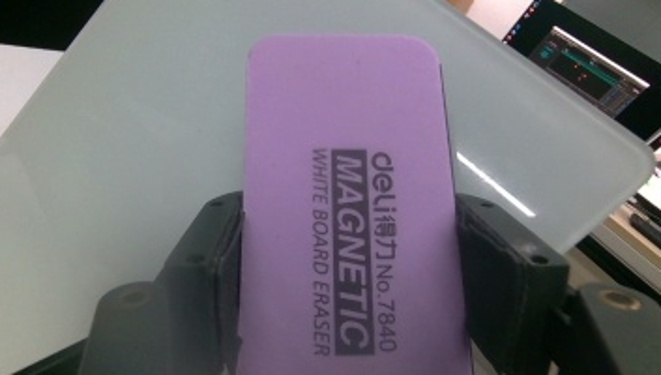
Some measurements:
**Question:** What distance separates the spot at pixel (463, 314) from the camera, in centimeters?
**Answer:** 8.8

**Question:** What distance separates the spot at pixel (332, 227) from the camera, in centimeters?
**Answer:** 9.1

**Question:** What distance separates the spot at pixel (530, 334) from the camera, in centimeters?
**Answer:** 7.3

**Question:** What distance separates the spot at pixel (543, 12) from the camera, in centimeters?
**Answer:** 167.4

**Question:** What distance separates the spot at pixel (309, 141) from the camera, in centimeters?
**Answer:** 9.6

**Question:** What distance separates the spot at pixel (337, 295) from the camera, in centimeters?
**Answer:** 8.8

